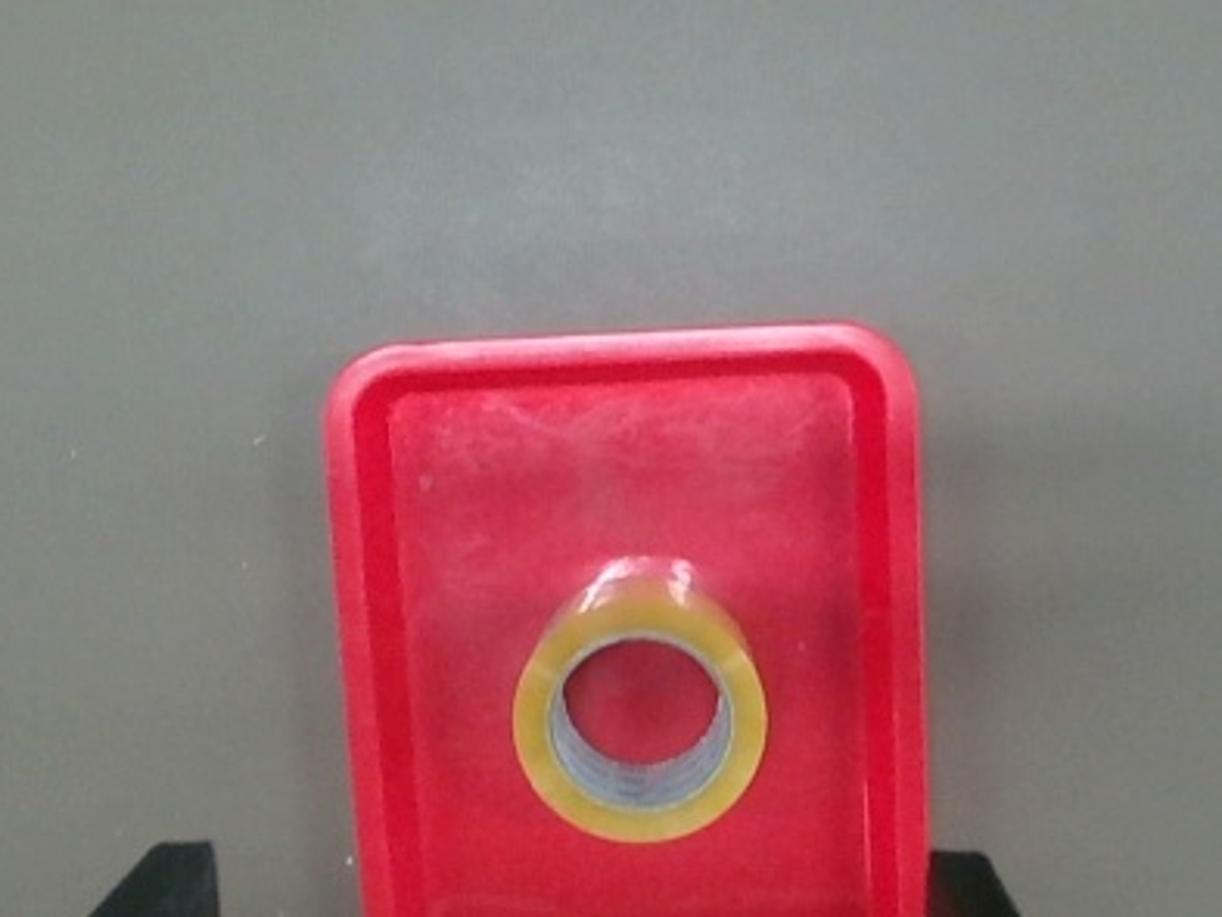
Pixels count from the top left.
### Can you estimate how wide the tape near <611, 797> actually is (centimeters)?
About 11.4 centimeters.

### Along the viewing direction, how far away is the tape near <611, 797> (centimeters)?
About 54.2 centimeters.

